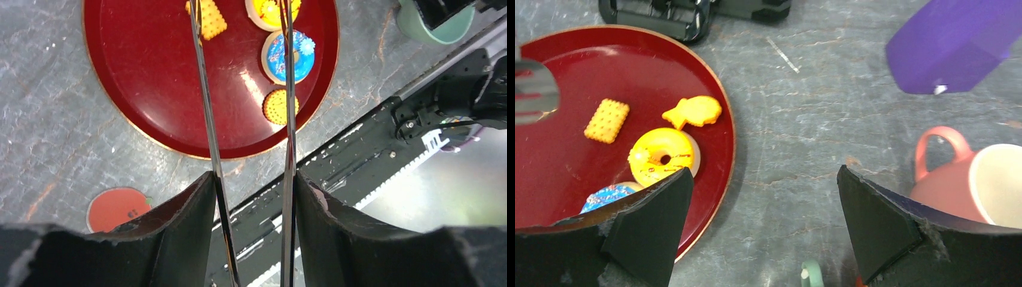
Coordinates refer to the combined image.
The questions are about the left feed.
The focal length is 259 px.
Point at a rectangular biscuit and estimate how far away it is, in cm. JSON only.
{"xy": [210, 21], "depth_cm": 31.0}
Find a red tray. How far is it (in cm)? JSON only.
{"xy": [137, 90], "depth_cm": 31.3}
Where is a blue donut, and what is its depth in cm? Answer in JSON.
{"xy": [304, 62], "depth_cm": 32.6}
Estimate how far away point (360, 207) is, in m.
0.430
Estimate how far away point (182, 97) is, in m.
0.327
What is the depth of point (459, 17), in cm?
34.8
